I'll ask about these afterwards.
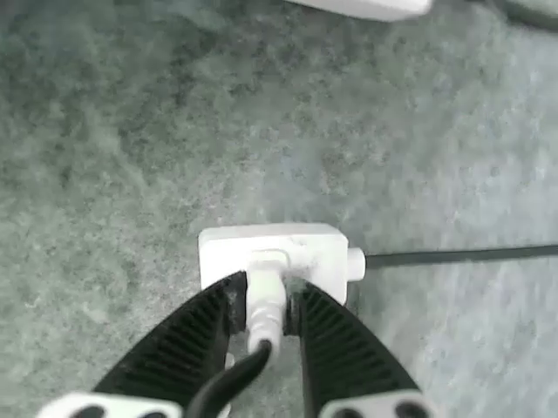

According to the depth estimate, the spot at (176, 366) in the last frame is 8.7 cm from the camera.
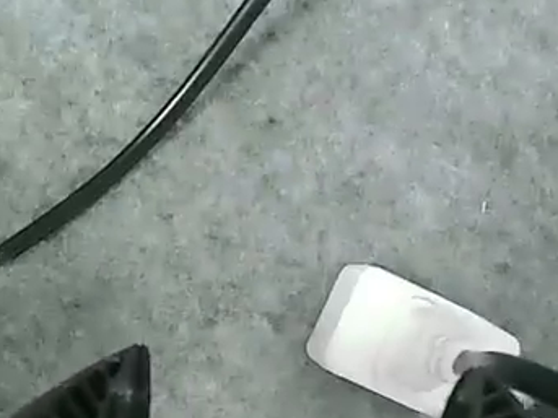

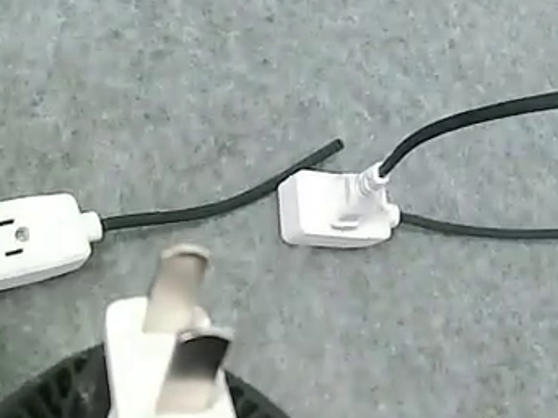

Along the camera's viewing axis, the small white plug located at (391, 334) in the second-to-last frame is 19.1 cm out.
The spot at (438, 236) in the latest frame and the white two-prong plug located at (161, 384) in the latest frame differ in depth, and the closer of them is the white two-prong plug located at (161, 384) in the latest frame.
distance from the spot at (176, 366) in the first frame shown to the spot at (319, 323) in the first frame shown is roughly 3.7 cm
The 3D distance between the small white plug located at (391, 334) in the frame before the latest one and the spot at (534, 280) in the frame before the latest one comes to 5.5 cm.
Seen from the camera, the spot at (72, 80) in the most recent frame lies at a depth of 32.0 cm.
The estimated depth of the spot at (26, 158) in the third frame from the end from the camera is 11.1 cm.
